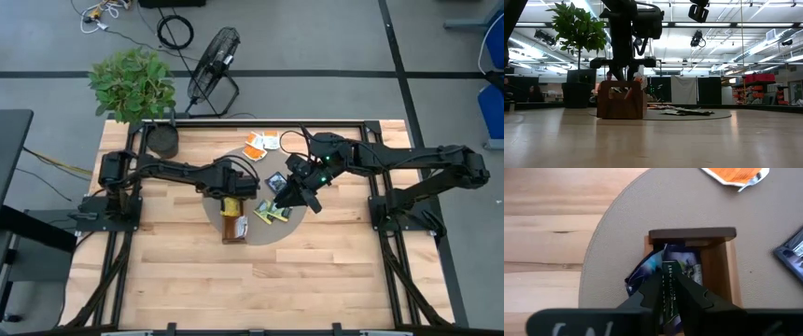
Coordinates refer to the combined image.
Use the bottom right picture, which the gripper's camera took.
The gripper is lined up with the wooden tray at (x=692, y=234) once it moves 1.5 cm to the right and 3.2 cm up.
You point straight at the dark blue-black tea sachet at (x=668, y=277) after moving 0.1 cm to the left and 0.5 cm up.
